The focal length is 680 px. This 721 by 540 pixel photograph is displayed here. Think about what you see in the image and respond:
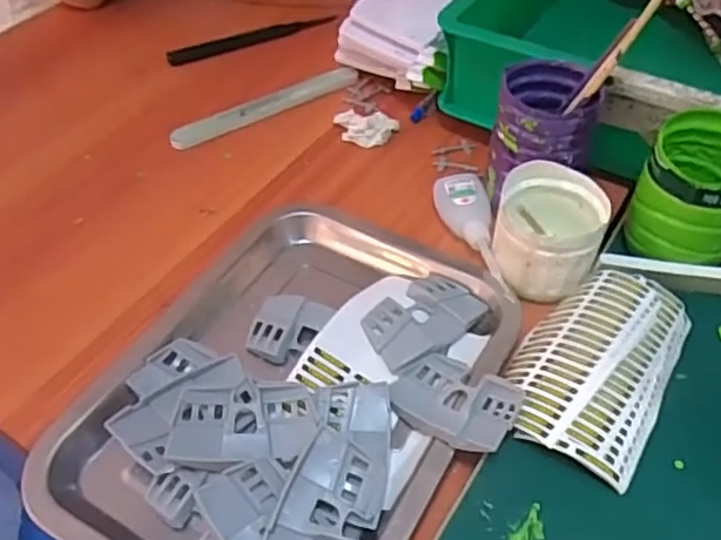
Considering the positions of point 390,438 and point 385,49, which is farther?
point 385,49

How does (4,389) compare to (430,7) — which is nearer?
(4,389)

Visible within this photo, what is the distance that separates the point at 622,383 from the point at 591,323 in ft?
0.12

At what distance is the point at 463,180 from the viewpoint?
477 mm

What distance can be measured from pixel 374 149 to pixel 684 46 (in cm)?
31.7

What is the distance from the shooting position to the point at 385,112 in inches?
22.04

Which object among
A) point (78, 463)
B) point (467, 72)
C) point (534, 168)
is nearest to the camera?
point (78, 463)

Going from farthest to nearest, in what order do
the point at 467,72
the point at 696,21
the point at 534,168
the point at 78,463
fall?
the point at 696,21
the point at 467,72
the point at 534,168
the point at 78,463

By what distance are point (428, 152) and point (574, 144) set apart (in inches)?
5.35

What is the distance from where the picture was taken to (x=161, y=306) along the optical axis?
1.393 feet

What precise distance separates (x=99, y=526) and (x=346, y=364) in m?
0.15

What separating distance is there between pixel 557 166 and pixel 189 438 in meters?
0.27

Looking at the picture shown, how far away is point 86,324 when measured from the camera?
1.350ft

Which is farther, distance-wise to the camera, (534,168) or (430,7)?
(430,7)

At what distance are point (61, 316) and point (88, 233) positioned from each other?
77mm

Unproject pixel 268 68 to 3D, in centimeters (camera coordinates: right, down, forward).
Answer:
(-8.4, -18.3, 61.9)

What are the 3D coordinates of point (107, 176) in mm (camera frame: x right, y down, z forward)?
(-189, -70, 510)

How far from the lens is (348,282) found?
0.46m

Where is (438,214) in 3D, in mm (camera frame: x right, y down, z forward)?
(55, -39, 478)

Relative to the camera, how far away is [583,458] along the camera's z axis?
1.076 ft

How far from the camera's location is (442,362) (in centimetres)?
38.8

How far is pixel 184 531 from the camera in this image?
0.34 m

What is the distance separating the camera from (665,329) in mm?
380
